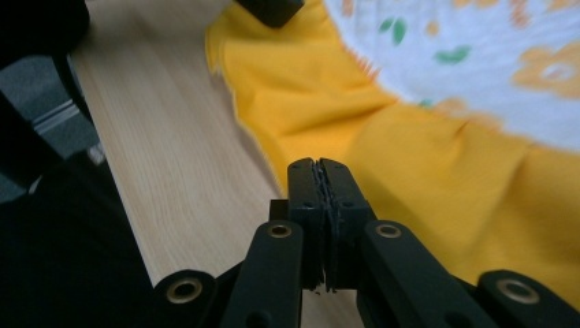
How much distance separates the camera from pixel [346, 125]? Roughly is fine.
5 inches
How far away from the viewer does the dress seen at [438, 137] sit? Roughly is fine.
4 inches
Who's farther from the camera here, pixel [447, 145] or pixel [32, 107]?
pixel [32, 107]
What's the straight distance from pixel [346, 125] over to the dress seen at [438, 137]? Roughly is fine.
2 inches
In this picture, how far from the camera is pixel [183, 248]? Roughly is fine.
5 inches
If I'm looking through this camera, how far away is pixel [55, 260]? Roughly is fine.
7 inches
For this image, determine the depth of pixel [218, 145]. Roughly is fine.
6 inches
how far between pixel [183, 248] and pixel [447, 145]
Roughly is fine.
4 inches
